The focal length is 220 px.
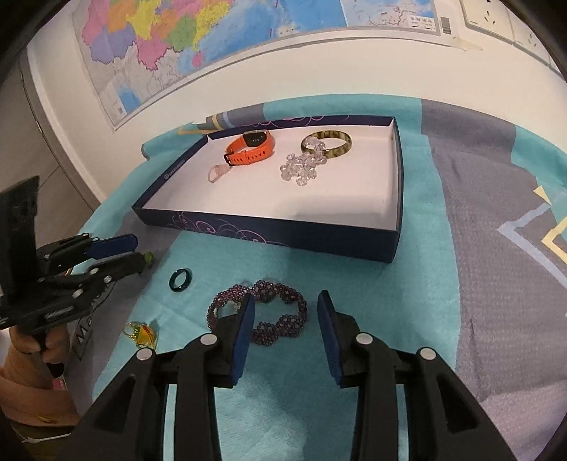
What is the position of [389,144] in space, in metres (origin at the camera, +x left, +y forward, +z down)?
(-0.124, 0.216, -0.119)

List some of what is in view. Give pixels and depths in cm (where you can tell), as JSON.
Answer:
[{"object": "purple beaded bracelet", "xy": [282, 321]}, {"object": "navy box", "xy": [269, 231], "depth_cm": 15.3}, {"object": "brown bangle", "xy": [328, 146]}, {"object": "orange sleeve", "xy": [31, 389]}, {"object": "orange watch", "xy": [251, 148]}, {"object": "dark ring", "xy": [180, 281]}]

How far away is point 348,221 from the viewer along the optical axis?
0.535 ft

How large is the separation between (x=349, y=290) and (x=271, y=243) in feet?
0.228

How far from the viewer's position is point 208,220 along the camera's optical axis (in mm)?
173

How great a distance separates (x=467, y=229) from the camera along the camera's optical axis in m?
0.126

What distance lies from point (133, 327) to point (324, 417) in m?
0.166

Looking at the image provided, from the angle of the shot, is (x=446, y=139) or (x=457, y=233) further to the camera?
(x=446, y=139)

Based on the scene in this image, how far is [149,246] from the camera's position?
218 mm

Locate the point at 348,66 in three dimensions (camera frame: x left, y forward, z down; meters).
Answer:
(-0.093, 0.228, -0.260)

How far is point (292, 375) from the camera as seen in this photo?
105mm

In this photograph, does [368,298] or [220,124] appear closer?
[368,298]

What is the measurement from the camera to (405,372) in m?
0.061

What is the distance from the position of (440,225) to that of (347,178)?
97 millimetres

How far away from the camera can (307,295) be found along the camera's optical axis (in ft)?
0.441

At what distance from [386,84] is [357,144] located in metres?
0.130

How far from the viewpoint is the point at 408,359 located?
0.067m
